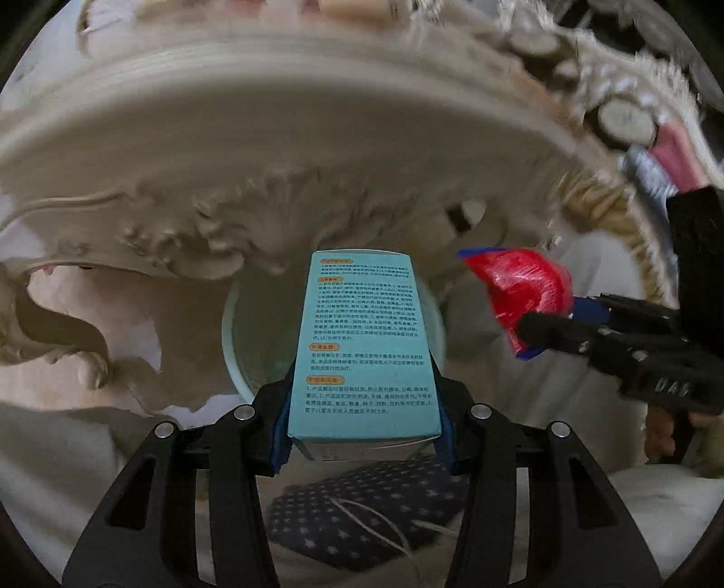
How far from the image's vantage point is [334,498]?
0.221m

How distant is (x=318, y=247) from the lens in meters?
0.241

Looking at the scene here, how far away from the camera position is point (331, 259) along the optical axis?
120mm

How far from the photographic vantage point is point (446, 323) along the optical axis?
0.535 metres

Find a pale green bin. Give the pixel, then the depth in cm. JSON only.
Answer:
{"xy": [233, 343], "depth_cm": 25.0}

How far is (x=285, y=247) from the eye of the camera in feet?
0.715

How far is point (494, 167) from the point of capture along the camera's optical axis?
0.252 m

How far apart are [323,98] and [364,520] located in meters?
0.283

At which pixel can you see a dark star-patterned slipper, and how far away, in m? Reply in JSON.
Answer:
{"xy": [362, 511], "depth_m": 0.186}

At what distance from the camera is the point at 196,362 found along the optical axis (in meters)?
0.427

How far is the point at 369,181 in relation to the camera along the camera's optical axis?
0.193 m

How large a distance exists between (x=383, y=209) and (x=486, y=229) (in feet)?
0.787

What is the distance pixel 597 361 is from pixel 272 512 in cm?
33.4

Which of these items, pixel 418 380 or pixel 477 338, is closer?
pixel 418 380

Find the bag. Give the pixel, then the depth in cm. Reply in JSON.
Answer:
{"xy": [520, 289], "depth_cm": 13.4}

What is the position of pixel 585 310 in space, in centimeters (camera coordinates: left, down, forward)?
(-14.1, 1.1, 13.4)

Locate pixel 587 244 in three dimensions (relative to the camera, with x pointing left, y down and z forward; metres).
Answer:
(-0.271, -0.059, 0.249)

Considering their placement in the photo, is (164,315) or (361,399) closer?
(361,399)

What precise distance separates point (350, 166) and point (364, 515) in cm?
27.2

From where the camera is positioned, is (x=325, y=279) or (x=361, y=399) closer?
(x=361, y=399)

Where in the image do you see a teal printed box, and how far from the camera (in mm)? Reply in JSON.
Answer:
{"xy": [362, 343], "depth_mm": 95}
